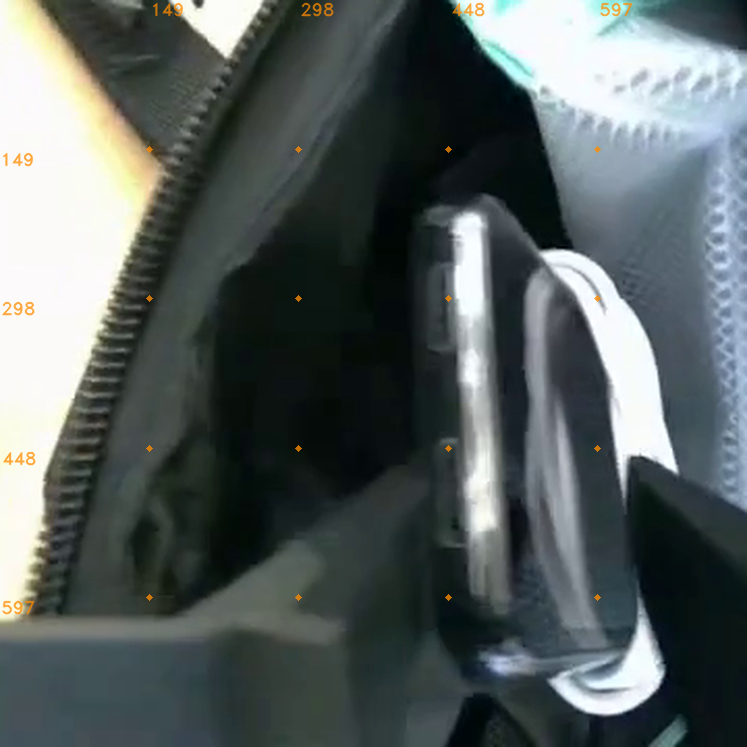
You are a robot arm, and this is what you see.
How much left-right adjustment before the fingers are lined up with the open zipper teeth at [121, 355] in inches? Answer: left 2.3 inches
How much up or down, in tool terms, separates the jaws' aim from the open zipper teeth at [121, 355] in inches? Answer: up 1.0 inches
